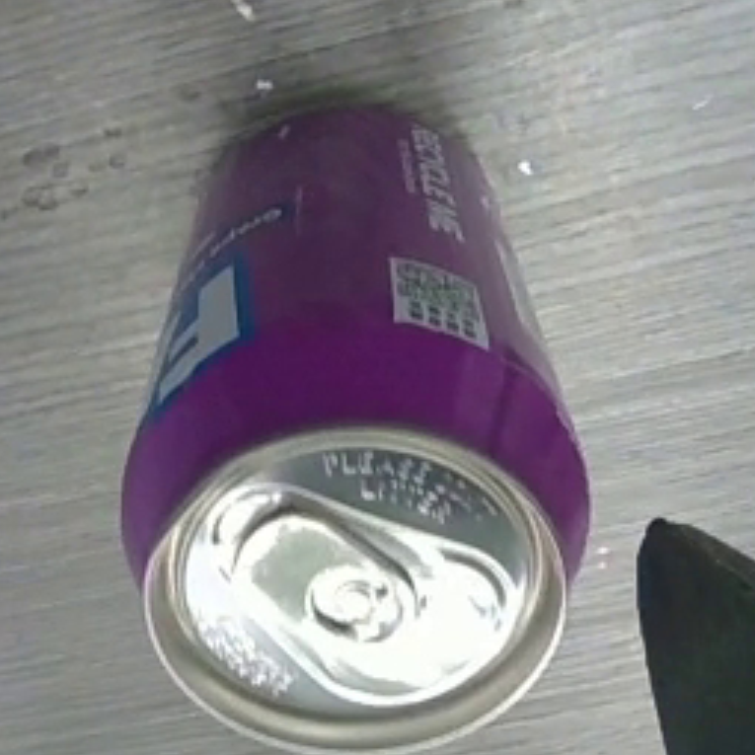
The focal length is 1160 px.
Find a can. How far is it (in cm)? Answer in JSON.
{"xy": [356, 481], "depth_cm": 13.8}
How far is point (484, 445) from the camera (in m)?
0.139
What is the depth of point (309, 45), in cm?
22.4
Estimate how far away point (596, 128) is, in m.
0.232
